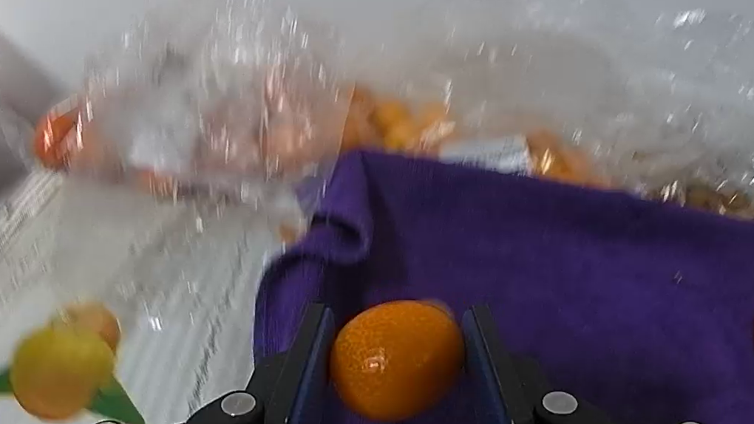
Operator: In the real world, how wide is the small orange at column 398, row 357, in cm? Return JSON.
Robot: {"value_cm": 3.4}
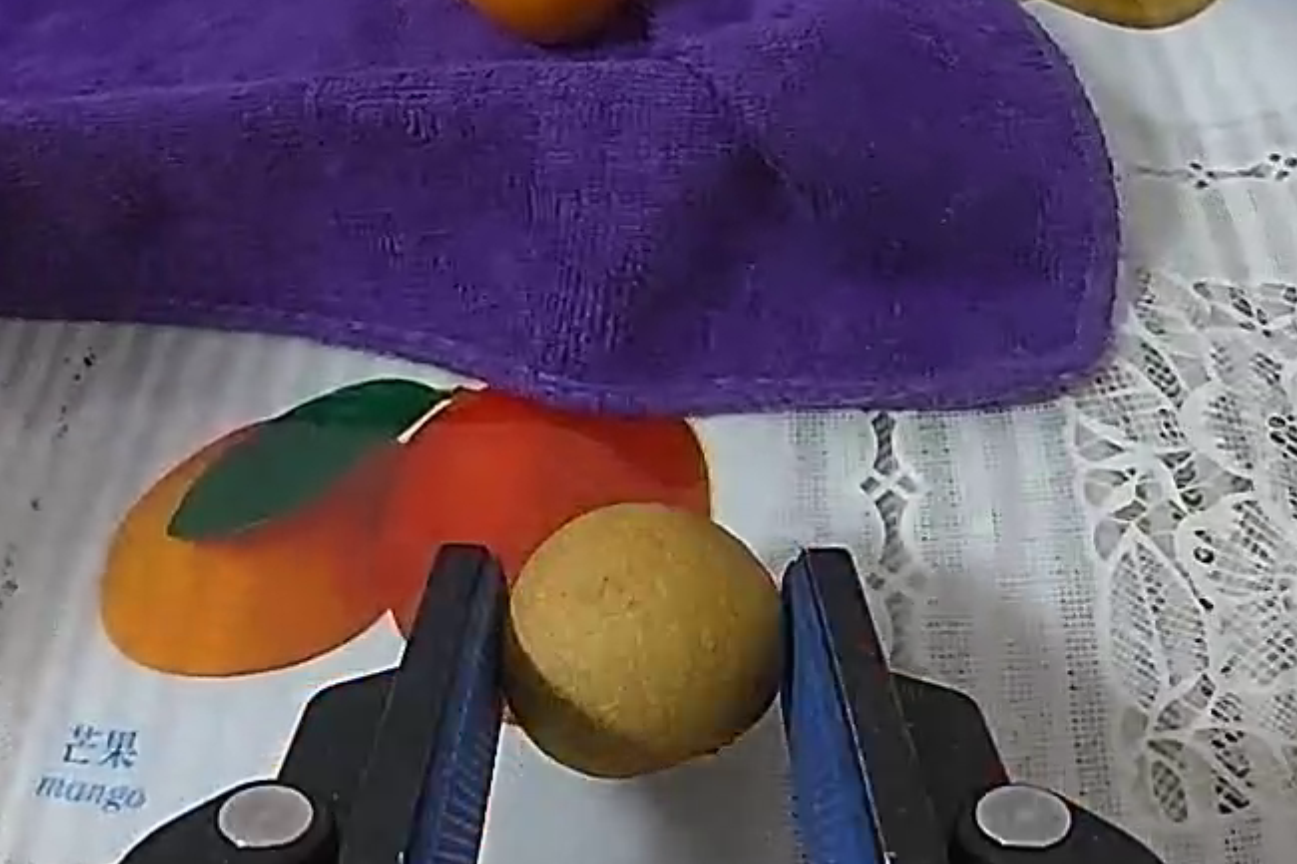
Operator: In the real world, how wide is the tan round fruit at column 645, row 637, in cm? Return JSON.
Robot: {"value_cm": 2.4}
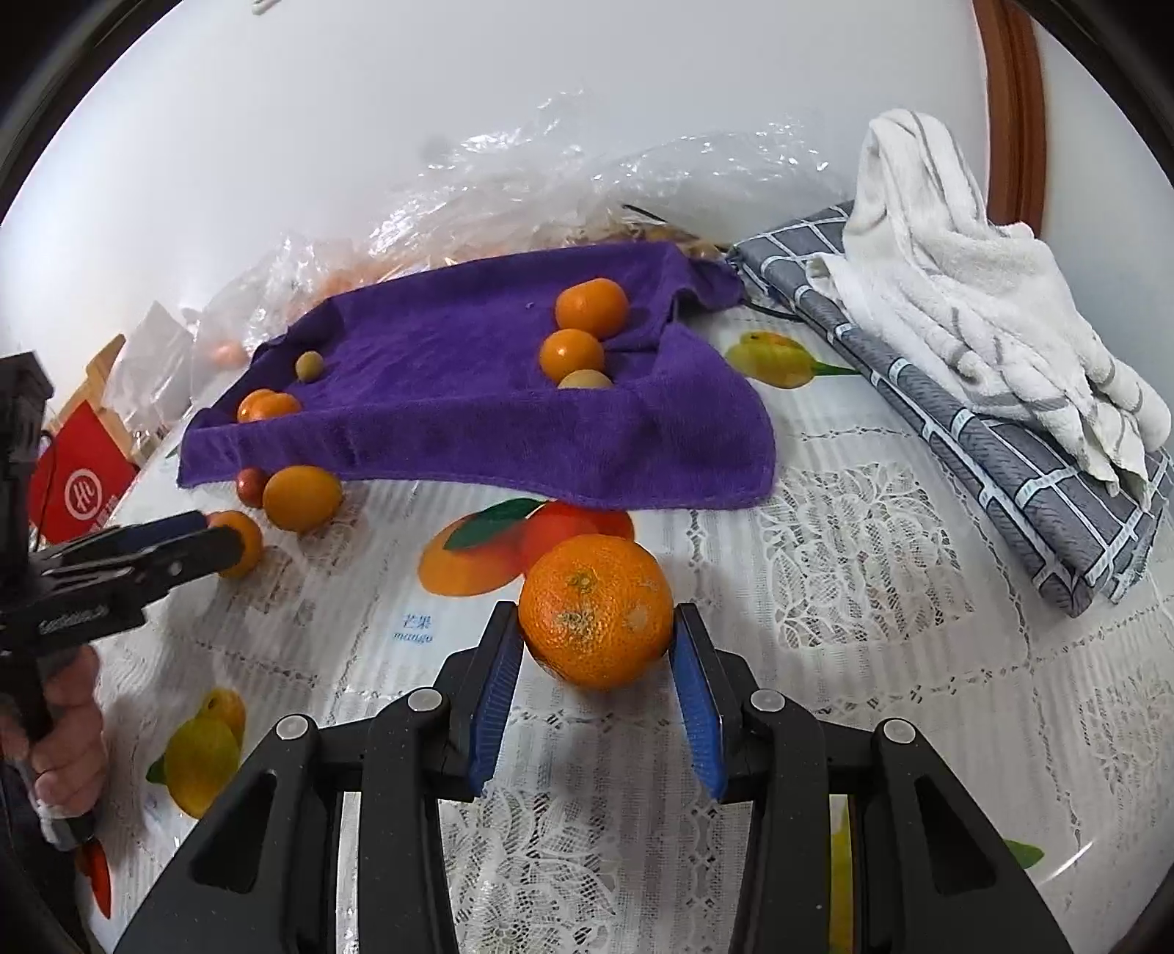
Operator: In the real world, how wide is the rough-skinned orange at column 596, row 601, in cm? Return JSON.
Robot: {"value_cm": 3.8}
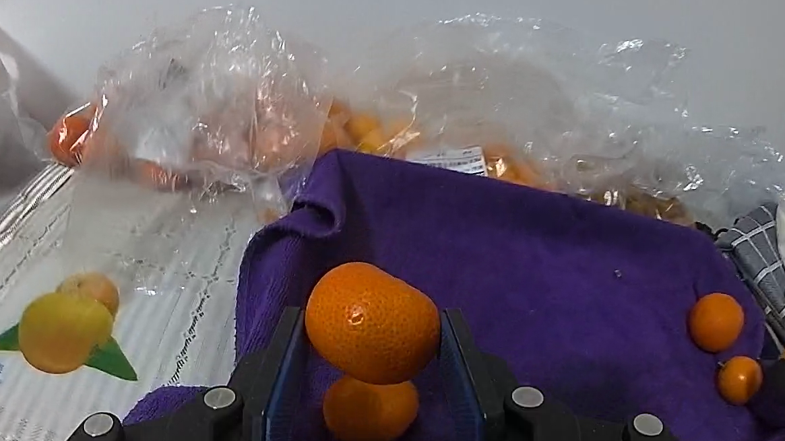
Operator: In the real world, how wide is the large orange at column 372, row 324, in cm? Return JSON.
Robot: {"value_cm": 3.6}
